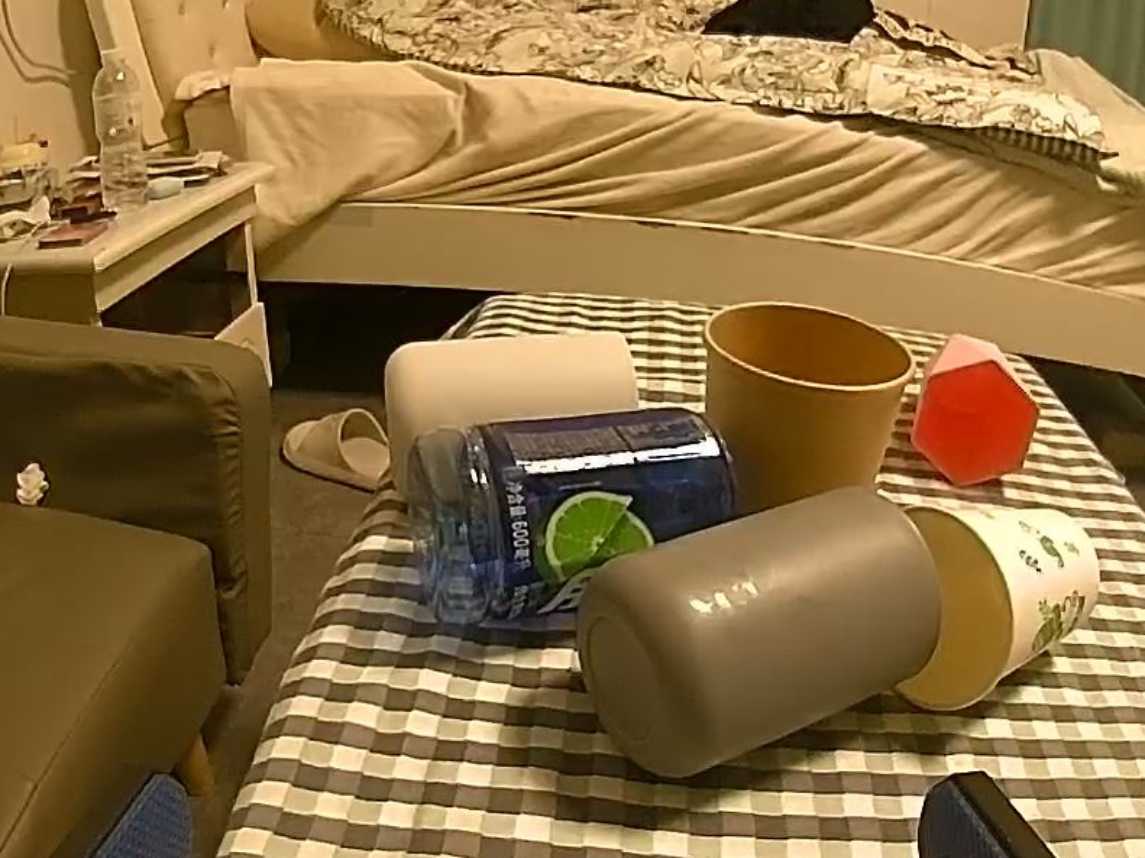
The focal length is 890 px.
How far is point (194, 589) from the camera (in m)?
0.709
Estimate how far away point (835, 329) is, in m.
0.373
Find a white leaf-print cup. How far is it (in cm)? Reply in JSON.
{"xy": [1006, 583], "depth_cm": 25.6}
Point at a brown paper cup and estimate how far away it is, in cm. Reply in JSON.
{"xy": [807, 398], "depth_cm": 31.4}
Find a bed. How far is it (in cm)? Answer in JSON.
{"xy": [731, 142], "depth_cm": 123.3}
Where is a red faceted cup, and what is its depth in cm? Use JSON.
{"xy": [970, 410], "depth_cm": 40.9}
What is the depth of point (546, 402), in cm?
35.5
